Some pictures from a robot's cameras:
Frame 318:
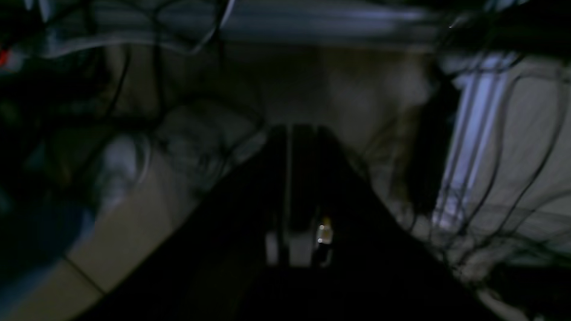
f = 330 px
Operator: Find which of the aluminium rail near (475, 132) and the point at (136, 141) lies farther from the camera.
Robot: the point at (136, 141)
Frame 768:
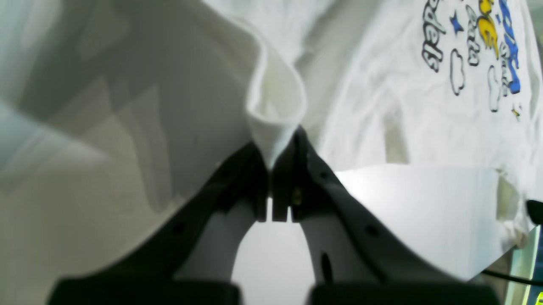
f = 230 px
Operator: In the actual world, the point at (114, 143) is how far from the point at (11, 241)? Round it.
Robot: around 0.05 metres
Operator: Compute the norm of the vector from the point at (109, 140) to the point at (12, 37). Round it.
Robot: around 0.05 metres
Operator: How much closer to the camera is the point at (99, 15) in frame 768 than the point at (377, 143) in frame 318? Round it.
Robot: 0.60 metres
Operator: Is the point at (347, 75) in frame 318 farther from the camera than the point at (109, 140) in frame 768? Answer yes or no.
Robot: yes
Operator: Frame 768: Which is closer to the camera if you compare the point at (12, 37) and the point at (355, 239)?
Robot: the point at (355, 239)
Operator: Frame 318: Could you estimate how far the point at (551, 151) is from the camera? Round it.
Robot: around 0.68 metres
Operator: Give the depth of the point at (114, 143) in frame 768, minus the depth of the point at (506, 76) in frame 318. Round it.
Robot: -0.54 metres
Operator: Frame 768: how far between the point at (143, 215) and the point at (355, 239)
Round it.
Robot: around 0.10 metres
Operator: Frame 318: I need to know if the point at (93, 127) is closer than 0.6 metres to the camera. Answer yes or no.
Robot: no
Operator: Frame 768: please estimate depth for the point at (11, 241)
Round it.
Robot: around 0.09 metres
